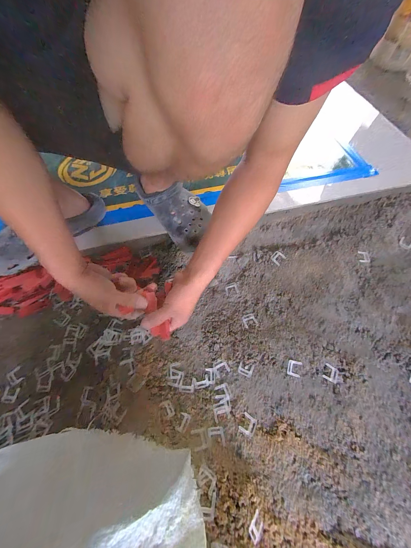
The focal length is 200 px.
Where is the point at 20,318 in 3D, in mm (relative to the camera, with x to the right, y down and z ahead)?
(-443, 107, 479)

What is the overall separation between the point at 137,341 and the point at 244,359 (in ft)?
0.817

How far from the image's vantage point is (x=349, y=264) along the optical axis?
53.1cm

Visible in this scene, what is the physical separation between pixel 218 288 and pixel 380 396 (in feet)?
1.352

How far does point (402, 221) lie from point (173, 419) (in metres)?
0.789

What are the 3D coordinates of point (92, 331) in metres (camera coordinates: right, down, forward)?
(-0.268, 0.138, 0.478)

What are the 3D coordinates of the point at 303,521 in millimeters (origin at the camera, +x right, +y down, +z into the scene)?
(163, 411, 333)

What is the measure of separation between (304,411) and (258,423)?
0.330ft

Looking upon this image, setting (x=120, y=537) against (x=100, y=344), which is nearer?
(x=120, y=537)

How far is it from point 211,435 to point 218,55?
501 millimetres

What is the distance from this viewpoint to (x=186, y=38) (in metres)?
0.102

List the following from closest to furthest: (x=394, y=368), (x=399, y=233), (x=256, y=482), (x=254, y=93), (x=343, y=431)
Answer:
(x=254, y=93)
(x=256, y=482)
(x=343, y=431)
(x=394, y=368)
(x=399, y=233)

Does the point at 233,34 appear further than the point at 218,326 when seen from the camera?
No

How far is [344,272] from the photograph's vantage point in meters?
0.523

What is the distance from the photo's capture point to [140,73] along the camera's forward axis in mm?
132

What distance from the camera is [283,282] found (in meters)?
0.517

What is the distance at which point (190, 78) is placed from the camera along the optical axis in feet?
0.371

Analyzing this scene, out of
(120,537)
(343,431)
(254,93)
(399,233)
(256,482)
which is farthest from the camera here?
(399,233)

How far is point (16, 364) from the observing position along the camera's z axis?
451mm

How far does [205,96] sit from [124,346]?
1.562ft

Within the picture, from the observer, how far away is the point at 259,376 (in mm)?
434

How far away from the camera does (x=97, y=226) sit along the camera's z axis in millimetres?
480
